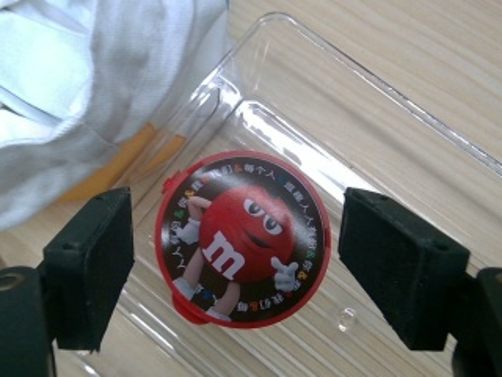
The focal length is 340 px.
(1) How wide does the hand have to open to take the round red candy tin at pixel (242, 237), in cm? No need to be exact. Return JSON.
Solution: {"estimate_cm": 6}
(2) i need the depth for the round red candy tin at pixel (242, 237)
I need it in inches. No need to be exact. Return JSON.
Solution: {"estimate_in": 5}
